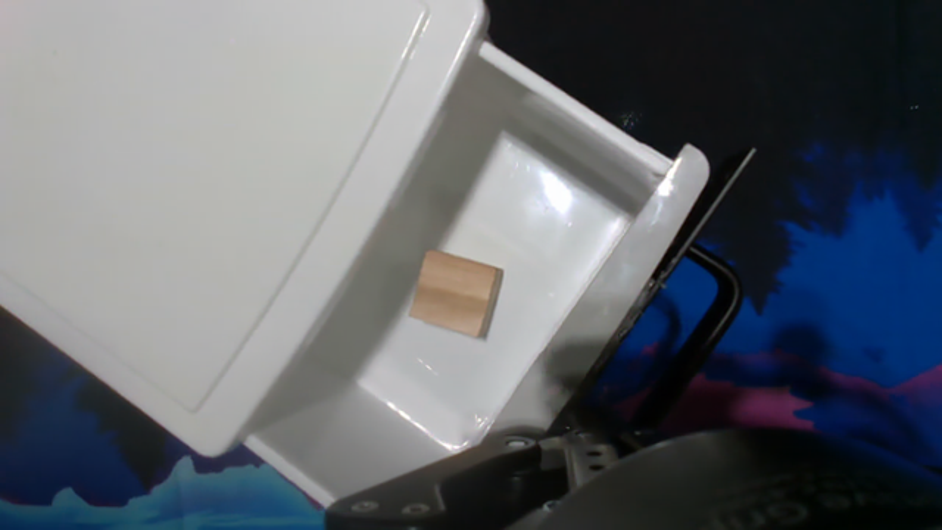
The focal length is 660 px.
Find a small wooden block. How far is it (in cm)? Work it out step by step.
Pixel: (459, 281)
Edges: (418, 283), (493, 304)
Span in pixels = √((493 - 418)² + (304 - 283)²) = 78 px
Actual span ≈ 3.2 cm
Depth = focal length · actual span / span in pixels = 660 · 3.2 / 78 = 27.1 cm
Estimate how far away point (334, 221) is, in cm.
21.1
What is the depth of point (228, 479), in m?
0.44
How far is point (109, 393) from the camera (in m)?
0.45
